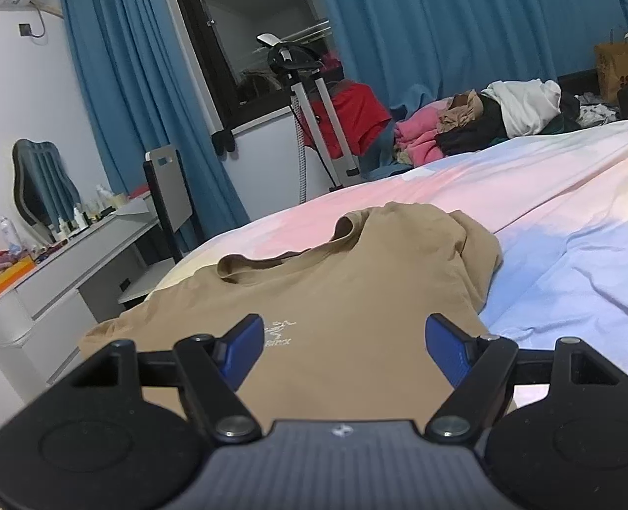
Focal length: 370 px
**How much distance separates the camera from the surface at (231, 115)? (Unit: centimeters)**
184

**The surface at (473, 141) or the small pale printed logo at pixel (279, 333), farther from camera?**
surface at (473, 141)

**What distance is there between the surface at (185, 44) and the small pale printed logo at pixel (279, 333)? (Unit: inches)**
72

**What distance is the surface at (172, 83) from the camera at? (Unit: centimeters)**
158

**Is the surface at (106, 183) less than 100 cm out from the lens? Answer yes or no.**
no

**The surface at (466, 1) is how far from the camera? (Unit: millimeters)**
1226

